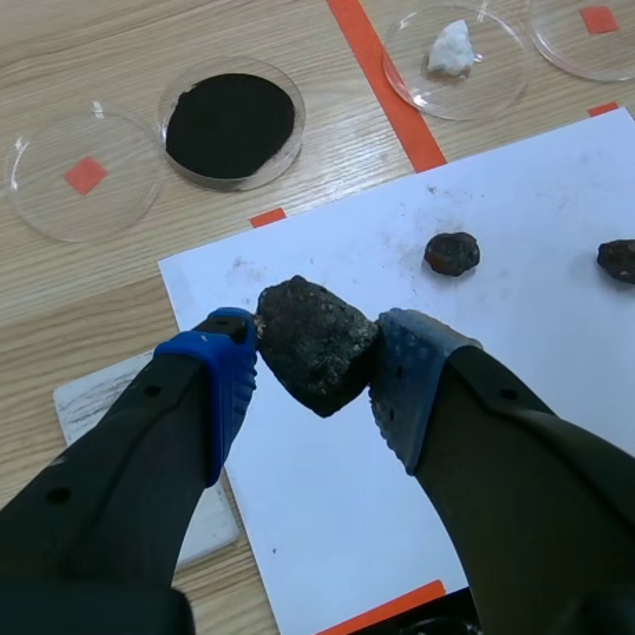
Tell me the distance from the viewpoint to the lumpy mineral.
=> 13.9 centimeters
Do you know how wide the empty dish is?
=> 9.2 centimeters
